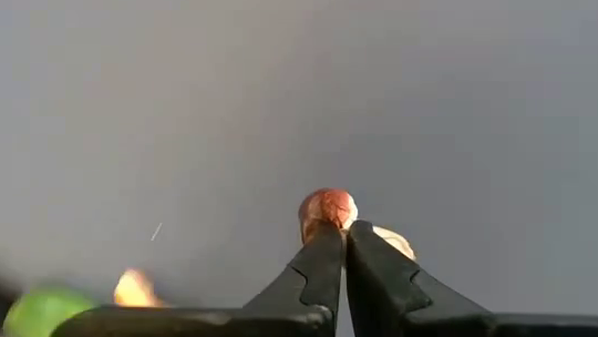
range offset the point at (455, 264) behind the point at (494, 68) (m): 0.024
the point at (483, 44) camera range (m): 0.130
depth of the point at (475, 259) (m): 0.155
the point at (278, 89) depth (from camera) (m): 0.138
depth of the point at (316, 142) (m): 0.143
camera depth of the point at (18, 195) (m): 0.156
